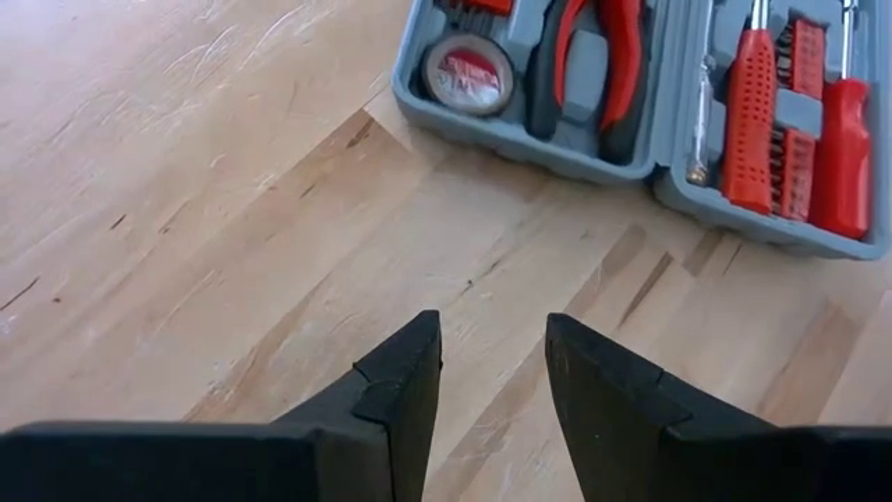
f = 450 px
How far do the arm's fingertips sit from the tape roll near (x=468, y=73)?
The tape roll near (x=468, y=73) is located 0.132 meters from the end effector's fingertips.
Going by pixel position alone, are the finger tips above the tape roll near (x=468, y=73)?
No.
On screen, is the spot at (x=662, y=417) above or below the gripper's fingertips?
In the picture, the spot at (x=662, y=417) is below the gripper's fingertips.
